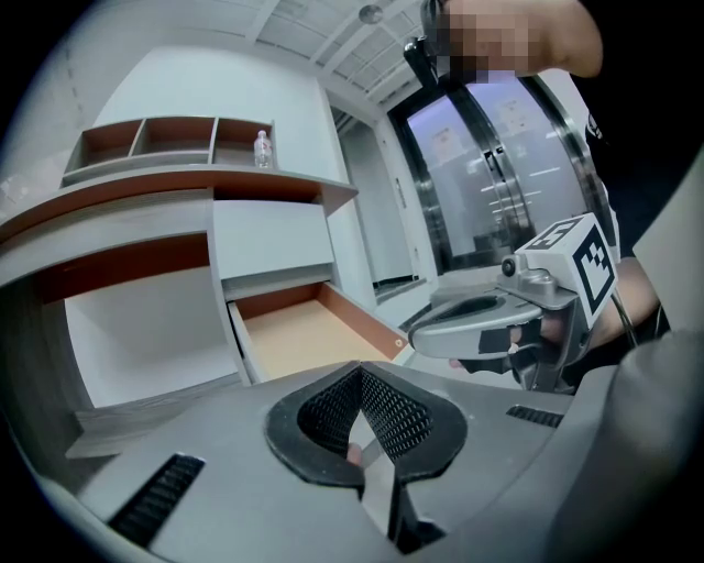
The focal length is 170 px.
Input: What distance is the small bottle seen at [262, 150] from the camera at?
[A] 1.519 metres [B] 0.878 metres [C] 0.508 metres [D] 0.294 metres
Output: [C] 0.508 metres
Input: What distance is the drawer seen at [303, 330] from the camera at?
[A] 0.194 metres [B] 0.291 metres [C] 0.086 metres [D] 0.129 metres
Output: [B] 0.291 metres
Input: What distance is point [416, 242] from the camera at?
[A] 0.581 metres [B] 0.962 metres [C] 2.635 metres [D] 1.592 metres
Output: [D] 1.592 metres
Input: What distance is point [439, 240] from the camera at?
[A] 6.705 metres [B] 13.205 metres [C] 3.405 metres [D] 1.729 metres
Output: [D] 1.729 metres
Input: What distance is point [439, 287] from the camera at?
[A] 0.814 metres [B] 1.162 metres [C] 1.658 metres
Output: [C] 1.658 metres
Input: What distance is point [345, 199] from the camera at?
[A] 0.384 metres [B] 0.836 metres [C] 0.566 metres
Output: [A] 0.384 metres
